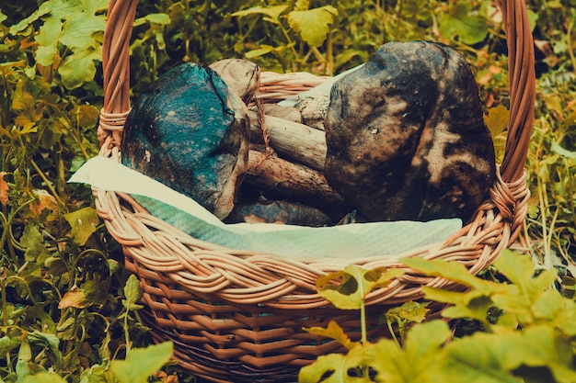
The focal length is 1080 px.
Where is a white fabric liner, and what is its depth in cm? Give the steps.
Location: (265, 233)
Edge pixels: (69, 181), (453, 233)
Apparent size = √((453 − 69)² + (233 − 181)²) = 388 px
True size ≈ 27.1 cm
Depth = focal length × true size ÷ apparent size = 1080 × 27.1 ÷ 388 = 75.4 cm
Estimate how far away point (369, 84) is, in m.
0.766
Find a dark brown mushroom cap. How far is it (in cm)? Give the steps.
Location: (409, 135)
Edge pixels: (395, 43), (422, 219)
Apparent size = √((422 − 395)² + (219 − 43)²) = 178 px
True size ≈ 12.9 cm
Depth = focal length × true size ÷ apparent size = 1080 × 12.9 ÷ 178 = 78.3 cm
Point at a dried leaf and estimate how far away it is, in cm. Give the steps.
Location: (333, 333)
Edge pixels: (305, 328), (358, 343)
Apparent size = √((358 − 305)² + (343 − 328)²) = 55 px
True size ≈ 3.2 cm
Depth = focal length × true size ÷ apparent size = 1080 × 3.2 ÷ 55 = 62.8 cm
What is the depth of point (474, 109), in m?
0.779
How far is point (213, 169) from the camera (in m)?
0.779
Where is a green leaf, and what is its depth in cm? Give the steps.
Location: (353, 285)
Edge pixels: (318, 293), (403, 271)
Apparent size = √((403 − 318)² + (293 − 271)²) = 88 px
True size ≈ 5.3 cm
Depth = focal length × true size ÷ apparent size = 1080 × 5.3 ÷ 88 = 65.0 cm
